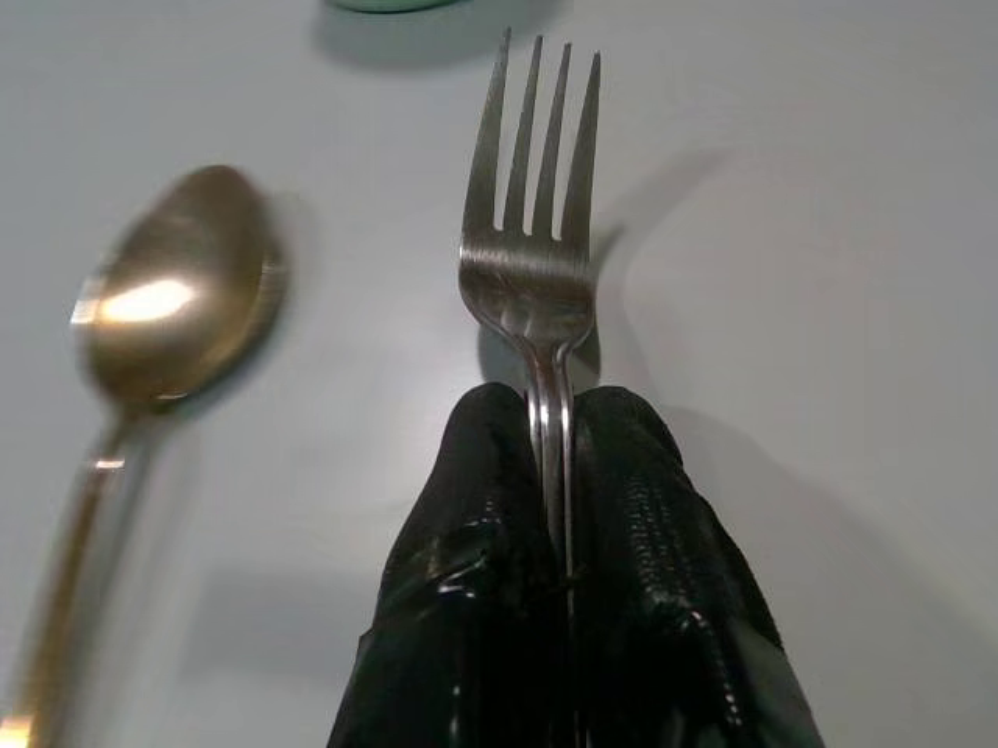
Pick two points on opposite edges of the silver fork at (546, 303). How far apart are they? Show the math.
Real size ~ 2.3 cm
Edges: (464, 302), (594, 305)
Apparent size = sqrt((594 - 464)**2 + (305 - 302)**2) = 130 px
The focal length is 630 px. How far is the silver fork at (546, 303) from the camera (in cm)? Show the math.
Depth = focal length * real size / apparent size = 630 * 2.3 / 130 = 11.1 cm
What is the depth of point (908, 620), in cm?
9.0
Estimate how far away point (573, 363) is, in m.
0.120
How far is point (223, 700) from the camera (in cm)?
9.8
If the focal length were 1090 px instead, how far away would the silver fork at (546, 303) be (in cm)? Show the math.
Depth = focal length * real size / apparent size = 1090 * 2.3 / 130 = 19.3 cm
